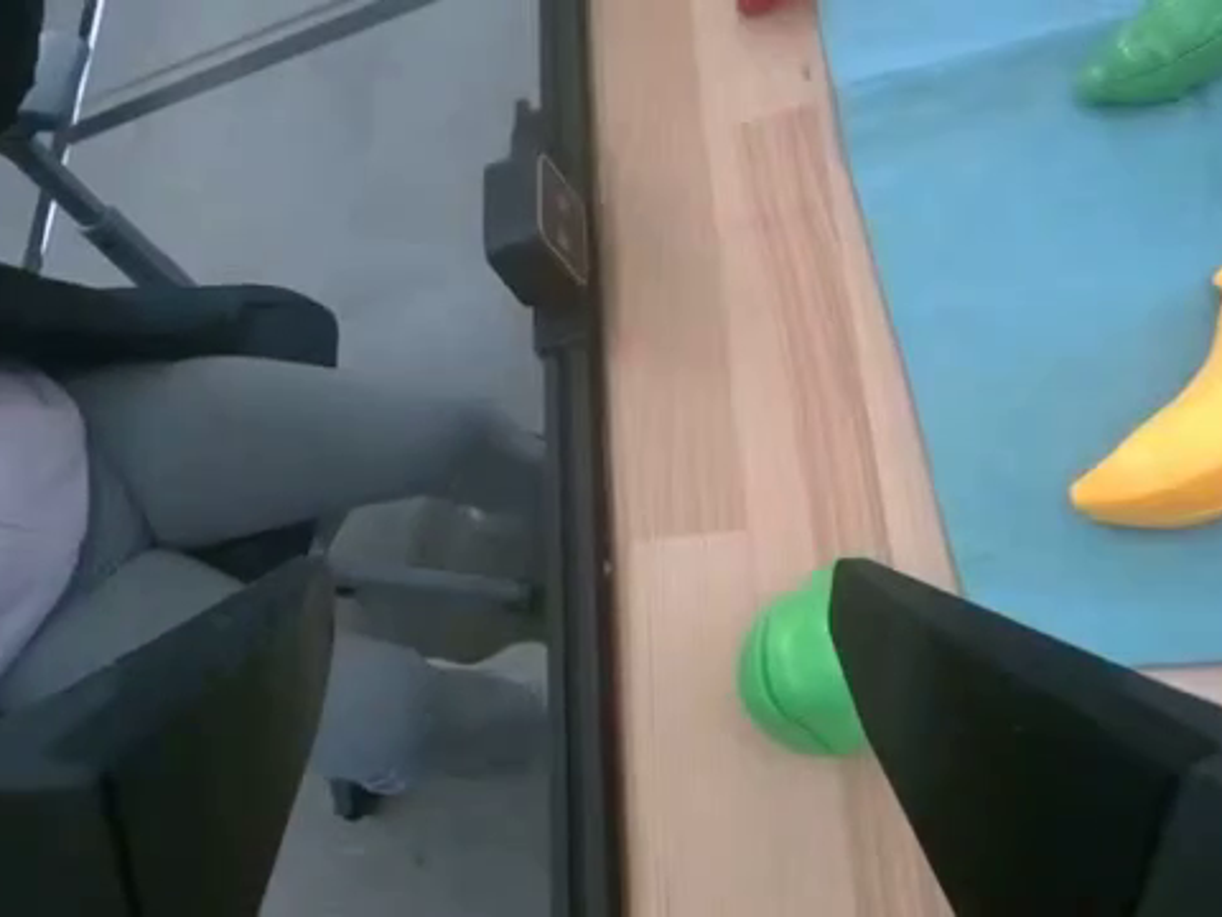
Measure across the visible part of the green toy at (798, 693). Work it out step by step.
Actual size ≈ 4.6 cm
Edges: (781, 594), (808, 752)
Size in pixels = √((808 - 781)² + (752 - 594)²) = 160 px
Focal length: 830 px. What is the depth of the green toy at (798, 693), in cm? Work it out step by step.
Distance from the camera = focal length × actual size / size in pixels = 830 × 4.6 / 160 = 23.9 cm
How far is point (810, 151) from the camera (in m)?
0.336
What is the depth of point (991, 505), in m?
0.265
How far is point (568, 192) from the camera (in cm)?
34.2
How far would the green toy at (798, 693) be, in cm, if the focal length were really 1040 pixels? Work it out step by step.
Distance from the camera = focal length × actual size / size in pixels = 1040 × 4.6 / 160 = 29.9 cm
